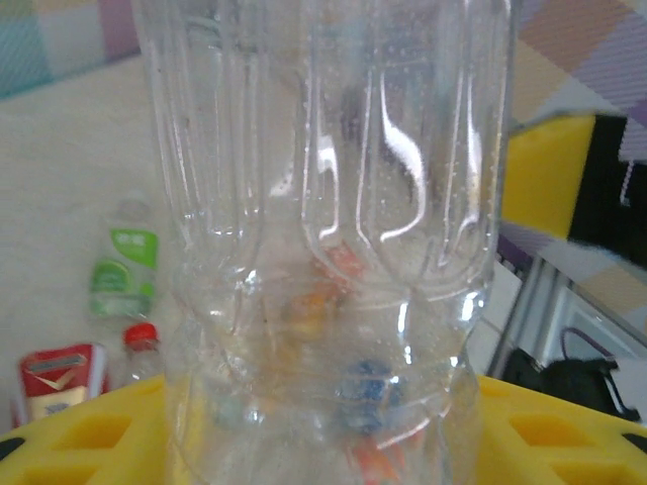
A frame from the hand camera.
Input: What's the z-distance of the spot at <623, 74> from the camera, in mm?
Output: 497 mm
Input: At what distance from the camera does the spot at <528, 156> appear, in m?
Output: 0.175 m
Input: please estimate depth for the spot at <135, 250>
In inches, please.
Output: 15.5 in
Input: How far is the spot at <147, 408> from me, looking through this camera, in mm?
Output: 72 mm
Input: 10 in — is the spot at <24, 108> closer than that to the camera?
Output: nope
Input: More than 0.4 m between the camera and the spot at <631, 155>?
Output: yep
